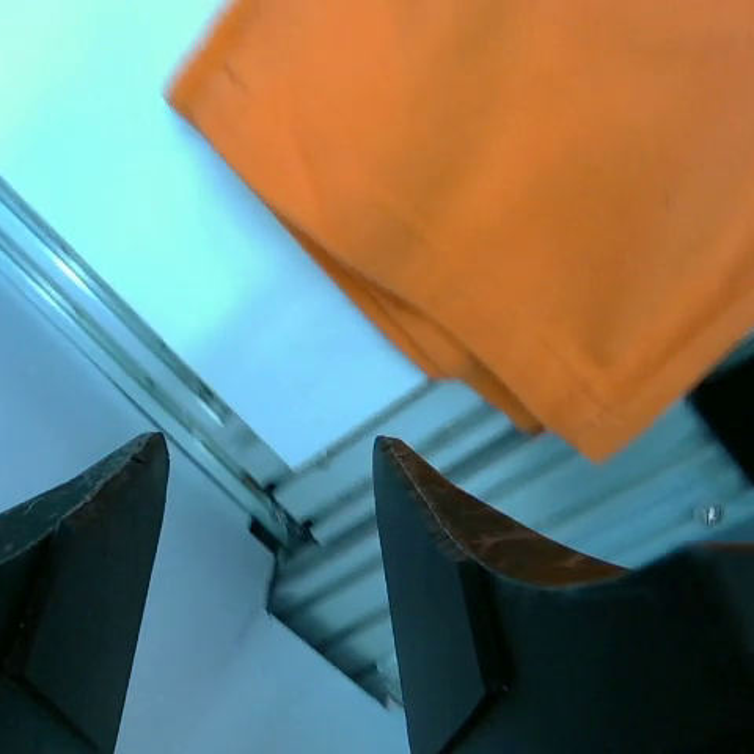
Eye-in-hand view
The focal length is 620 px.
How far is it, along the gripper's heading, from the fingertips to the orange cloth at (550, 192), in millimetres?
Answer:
about 113 mm
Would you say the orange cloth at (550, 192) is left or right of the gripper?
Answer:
right
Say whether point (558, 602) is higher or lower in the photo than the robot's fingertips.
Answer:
lower
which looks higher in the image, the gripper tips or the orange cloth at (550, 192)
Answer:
the orange cloth at (550, 192)
